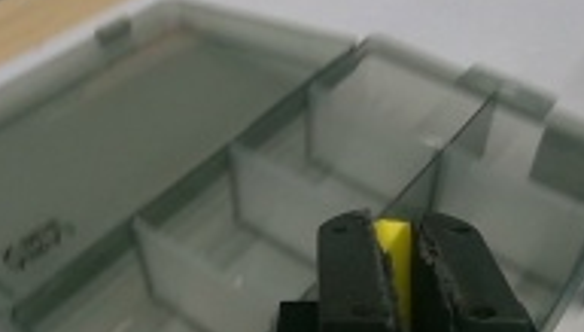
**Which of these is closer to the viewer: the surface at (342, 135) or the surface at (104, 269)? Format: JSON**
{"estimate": "surface at (104, 269)"}

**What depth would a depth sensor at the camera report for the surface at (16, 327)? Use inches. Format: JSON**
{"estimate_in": 7.7}

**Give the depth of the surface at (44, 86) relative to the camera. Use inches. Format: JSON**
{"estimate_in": 13.4}

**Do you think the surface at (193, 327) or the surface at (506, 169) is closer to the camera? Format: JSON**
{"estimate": "surface at (193, 327)"}

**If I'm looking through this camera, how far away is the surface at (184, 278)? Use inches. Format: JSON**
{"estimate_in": 8.7}

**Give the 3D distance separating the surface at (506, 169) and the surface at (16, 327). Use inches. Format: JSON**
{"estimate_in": 8.2}

